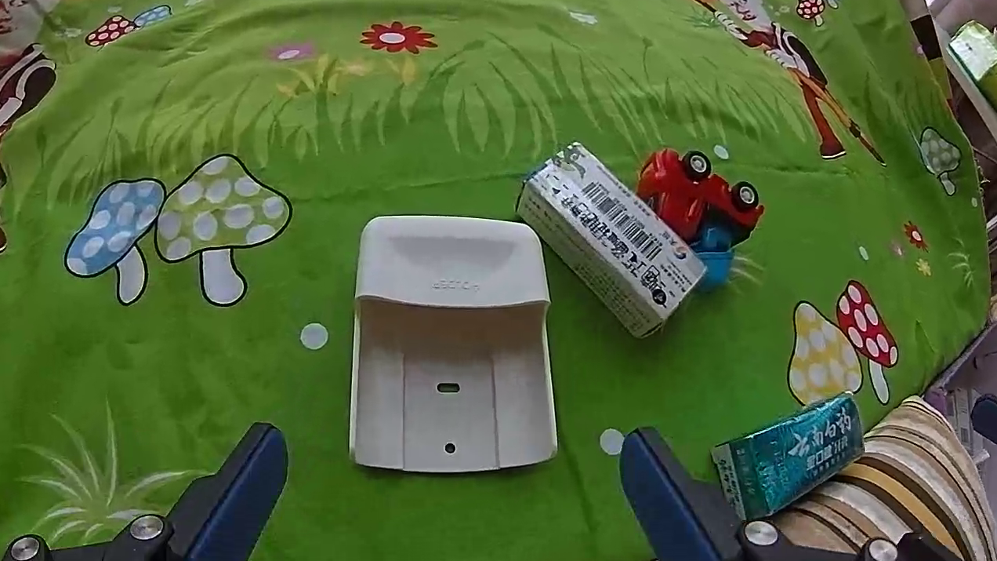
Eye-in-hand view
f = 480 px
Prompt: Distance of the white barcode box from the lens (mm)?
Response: 168

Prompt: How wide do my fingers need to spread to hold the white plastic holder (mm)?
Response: 64

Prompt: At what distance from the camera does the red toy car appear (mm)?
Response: 178

